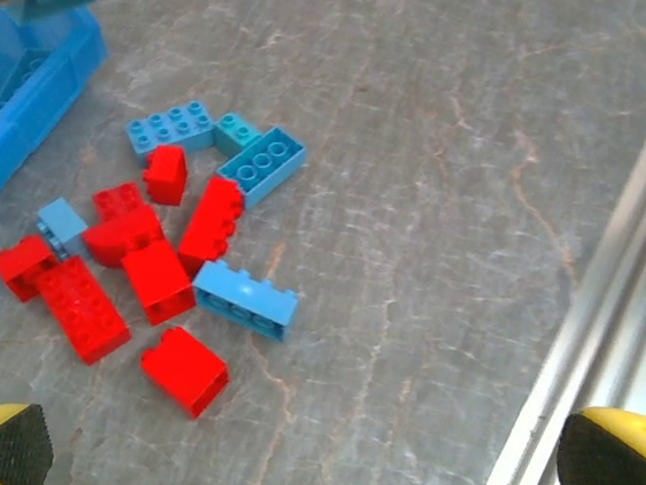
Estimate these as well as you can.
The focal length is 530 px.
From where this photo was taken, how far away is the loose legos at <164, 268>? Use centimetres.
Roughly 32.5 centimeters.

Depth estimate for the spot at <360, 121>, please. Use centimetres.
45.0 centimeters from the camera.

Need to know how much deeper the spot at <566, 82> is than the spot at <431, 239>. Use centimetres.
Around 10.7 centimeters deeper.

